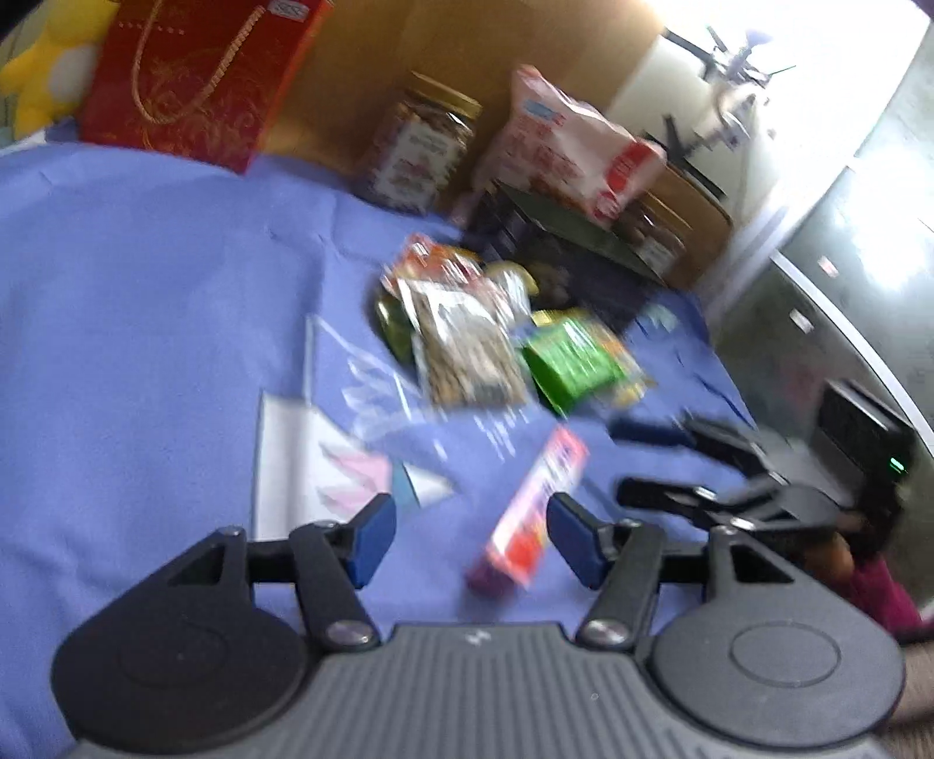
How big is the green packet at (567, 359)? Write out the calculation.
True size ≈ 6.3 cm
Edges: (547, 328), (590, 394)
Size in the image = sqrt((590 - 547)^2 + (394 - 328)^2) = 79 px
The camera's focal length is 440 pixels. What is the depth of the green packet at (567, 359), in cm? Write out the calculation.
Depth = focal length * true size / size in the image = 440 * 6.3 / 79 = 35.1 cm
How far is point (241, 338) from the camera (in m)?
0.205
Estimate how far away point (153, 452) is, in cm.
14.1
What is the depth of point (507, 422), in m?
0.276
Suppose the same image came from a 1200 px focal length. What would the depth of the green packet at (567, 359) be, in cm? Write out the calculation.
Depth = focal length * true size / size in the image = 1200 * 6.3 / 79 = 95.7 cm
